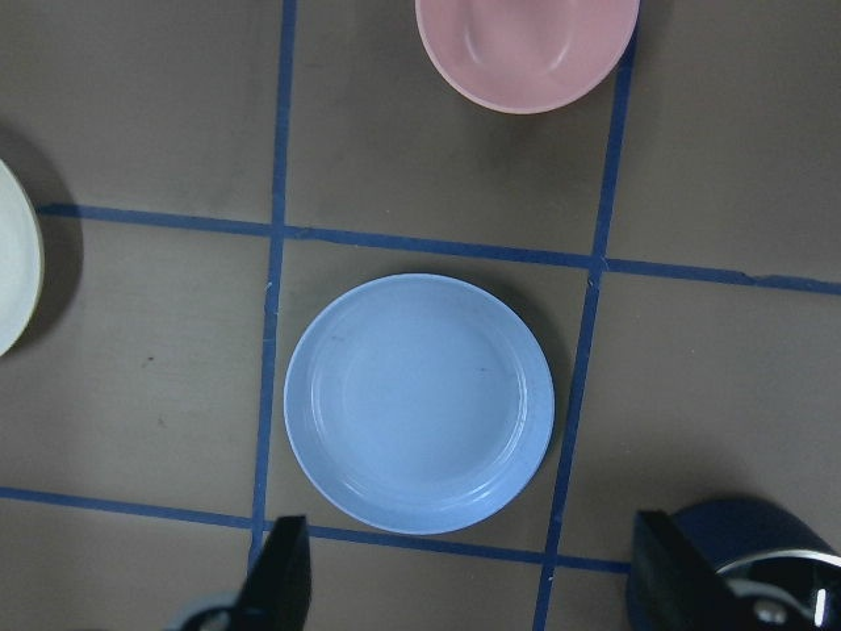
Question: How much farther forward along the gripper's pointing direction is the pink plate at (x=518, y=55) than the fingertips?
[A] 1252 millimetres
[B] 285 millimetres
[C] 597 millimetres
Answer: B

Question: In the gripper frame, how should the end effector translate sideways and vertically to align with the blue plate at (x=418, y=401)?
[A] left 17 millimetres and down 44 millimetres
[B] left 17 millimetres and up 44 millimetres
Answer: A

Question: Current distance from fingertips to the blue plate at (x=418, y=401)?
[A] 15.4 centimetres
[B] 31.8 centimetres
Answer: B

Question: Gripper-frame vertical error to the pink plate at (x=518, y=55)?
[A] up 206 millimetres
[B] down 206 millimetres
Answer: A

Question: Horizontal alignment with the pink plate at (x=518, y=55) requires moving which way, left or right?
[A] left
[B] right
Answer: B

